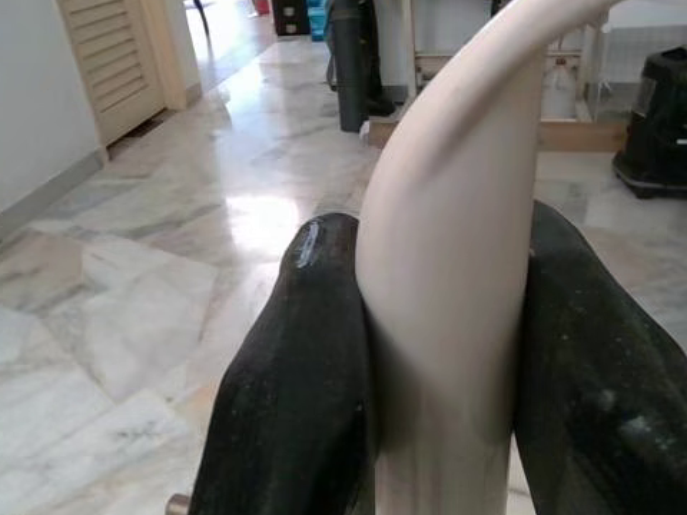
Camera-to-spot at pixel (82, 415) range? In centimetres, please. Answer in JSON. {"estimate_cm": 120.1}
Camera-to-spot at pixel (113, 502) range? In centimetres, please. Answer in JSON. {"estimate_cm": 102.0}
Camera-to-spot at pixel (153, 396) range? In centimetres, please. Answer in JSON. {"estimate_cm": 123.0}
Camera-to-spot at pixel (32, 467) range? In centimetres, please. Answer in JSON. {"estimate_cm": 110.1}
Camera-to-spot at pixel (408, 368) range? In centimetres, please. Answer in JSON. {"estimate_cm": 7.0}
